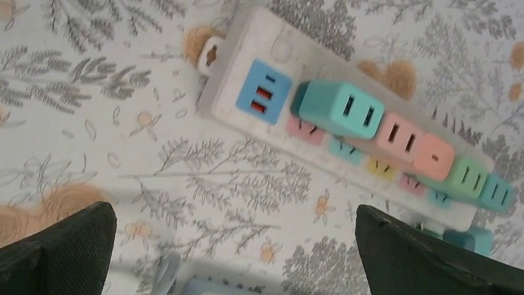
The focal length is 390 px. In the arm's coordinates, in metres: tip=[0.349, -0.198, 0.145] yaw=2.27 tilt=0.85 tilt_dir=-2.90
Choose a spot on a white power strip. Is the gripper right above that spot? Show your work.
White power strip: pixel (259, 36)
Spot straight below the gripper: (147, 166)
Gap right in the image ~ 0.066 m
Gap up in the image ~ 0.085 m
Image right, in the arm's axes = (cos(yaw), sin(yaw)) = (cos(2.27), sin(2.27)) = (-0.644, 0.765)
Image up, in the arm's axes = (-sin(yaw), cos(yaw)) = (-0.765, -0.644)
Move = gap right * image right + gap up * image up = 0.066 * (-0.644, 0.765) + 0.085 * (-0.765, -0.644) = (-0.108, -0.004) m
Target = tip + move = (0.349, -0.198) + (-0.108, -0.004) = (0.241, -0.202) m
Length of the move = sqrt((-0.108)**2 + (-0.004)**2) = 0.108 m
Lined up (within 0.02 m)? 0.108 >= 0.02, so no
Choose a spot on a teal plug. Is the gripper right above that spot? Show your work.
Teal plug: pixel (339, 108)
Spot straight below the gripper: (147, 166)
Gap right in the image ~ 0.097 m
Gap up in the image ~ 0.039 m
Image right, in the arm's axes = (cos(yaw), sin(yaw)) = (cos(2.27), sin(2.27)) = (-0.644, 0.765)
Image up, in the arm's axes = (-sin(yaw), cos(yaw)) = (-0.765, -0.644)
Move = gap right * image right + gap up * image up = 0.097 * (-0.644, 0.765) + 0.039 * (-0.765, -0.644) = (-0.092, 0.049) m
Target = tip + move = (0.349, -0.198) + (-0.092, 0.049) = (0.257, -0.149) m
Length of the move = sqrt((-0.092)**2 + 0.049**2) = 0.104 m
Lined up (within 0.02 m)? 0.104 >= 0.02, so no
